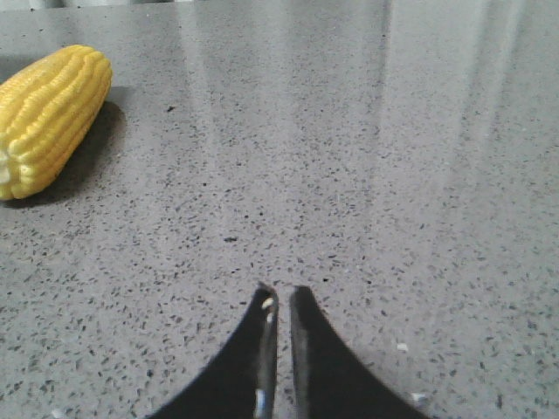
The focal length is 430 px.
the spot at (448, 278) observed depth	0.171 meters
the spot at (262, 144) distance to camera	0.262 meters
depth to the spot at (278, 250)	0.187 meters
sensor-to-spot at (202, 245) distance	0.191 meters
